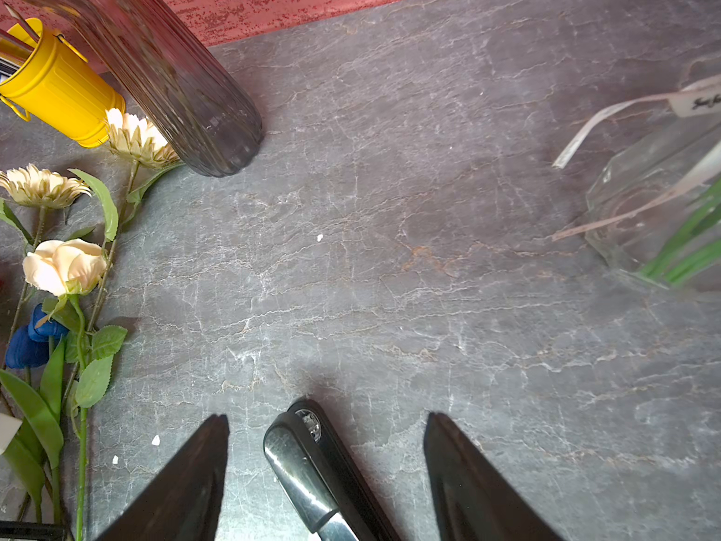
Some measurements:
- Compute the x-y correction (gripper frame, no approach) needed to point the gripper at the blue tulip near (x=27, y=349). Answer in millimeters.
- Left 333 mm, down 157 mm.
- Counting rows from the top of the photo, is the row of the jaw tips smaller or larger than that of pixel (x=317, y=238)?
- Larger.
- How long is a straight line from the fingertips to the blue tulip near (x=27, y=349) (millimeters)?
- About 422 mm.
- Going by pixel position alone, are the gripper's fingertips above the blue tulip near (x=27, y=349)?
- No.
